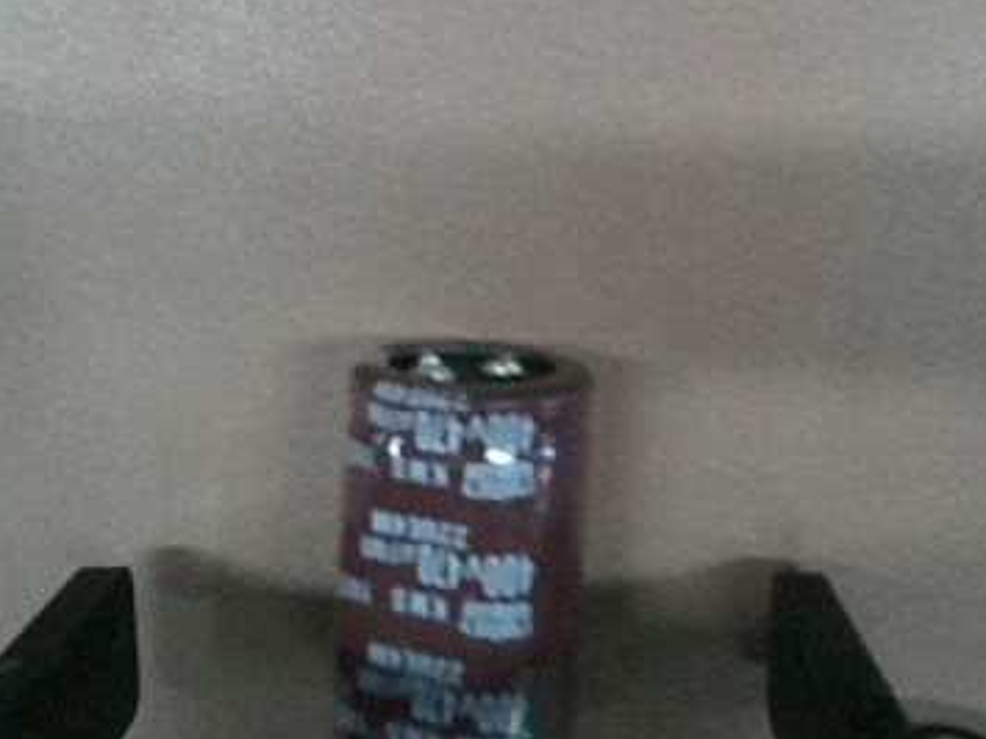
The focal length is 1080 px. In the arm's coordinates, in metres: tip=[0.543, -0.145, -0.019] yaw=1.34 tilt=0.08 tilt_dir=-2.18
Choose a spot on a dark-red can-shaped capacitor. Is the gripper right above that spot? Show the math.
Dark-red can-shaped capacitor: at (456, 576)
Going straight down, the gripper lands at: (452, 629)
Offset right in the image ≈ 0.006 m
Offset up in the image ≈ 0.025 m
Image right, in the arm's axes = (cos(yaw), sin(yaw)) = (cos(1.34), sin(1.34)) = (0.229, 0.973)
Image up, in the arm's axes = (-sin(yaw), cos(yaw)) = (-0.973, 0.229)
Move = offset right × image right + offset up × image up = 0.006 × (0.229, 0.973) + 0.025 × (-0.973, 0.229) = (-0.023, 0.012) m
Goal = tip + move = (0.543, -0.145) + (-0.023, 0.012) = (0.520, -0.133) m
Distance to move = √((-0.023)² + 0.012²) = 0.026 m
Lined up (within 0.02 m)? 0.026 ≥ 0.02, so no
